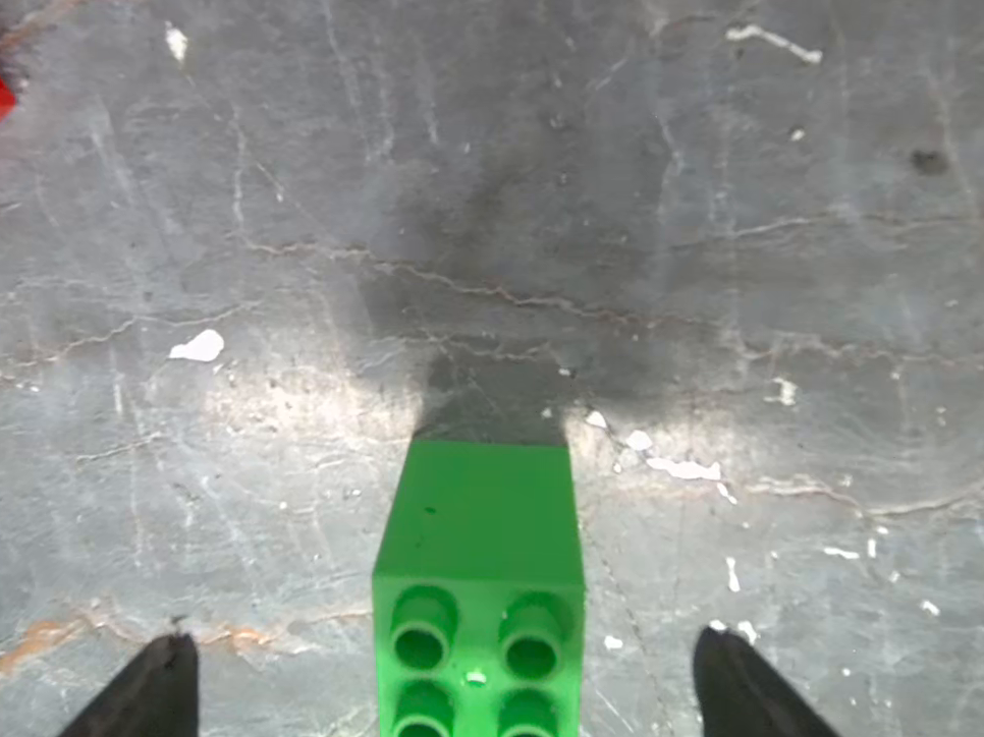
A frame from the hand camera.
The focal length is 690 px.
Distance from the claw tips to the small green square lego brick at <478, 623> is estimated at 0.3 in.
